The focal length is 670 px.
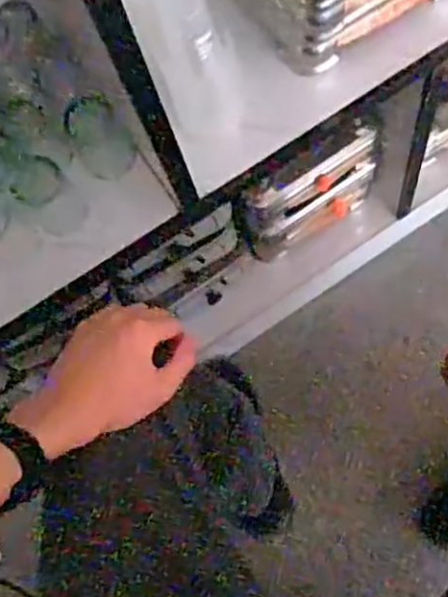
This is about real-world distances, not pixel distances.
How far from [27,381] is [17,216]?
23.0cm

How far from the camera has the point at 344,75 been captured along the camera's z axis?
0.725 meters

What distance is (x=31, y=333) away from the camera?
53.4cm

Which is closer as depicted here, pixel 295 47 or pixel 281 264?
pixel 295 47

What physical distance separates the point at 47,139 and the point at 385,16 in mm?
353

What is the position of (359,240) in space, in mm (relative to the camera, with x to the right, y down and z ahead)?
(225, -93, 1101)

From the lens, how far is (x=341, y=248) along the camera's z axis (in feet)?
3.594

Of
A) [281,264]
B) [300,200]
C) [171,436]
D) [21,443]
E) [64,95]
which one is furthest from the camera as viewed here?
[281,264]

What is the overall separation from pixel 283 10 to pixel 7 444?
1.565ft

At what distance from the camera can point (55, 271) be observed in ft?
2.320

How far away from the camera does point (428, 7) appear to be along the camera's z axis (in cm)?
71.7

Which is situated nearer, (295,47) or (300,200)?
(295,47)

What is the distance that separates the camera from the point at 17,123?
648 millimetres

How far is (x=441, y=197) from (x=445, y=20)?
414mm

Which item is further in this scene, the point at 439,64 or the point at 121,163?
the point at 439,64

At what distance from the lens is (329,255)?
109.2cm

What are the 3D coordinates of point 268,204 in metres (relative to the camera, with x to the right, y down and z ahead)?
(0.063, -0.123, 0.913)

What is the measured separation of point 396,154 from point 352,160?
0.445ft

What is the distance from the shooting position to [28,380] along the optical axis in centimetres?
49.8

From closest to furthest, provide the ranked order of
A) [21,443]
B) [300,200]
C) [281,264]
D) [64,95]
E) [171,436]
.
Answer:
[21,443]
[171,436]
[64,95]
[300,200]
[281,264]

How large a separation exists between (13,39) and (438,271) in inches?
30.54

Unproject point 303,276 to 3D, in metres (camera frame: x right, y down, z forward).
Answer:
(0.131, -0.032, 1.083)

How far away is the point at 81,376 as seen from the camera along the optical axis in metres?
0.524
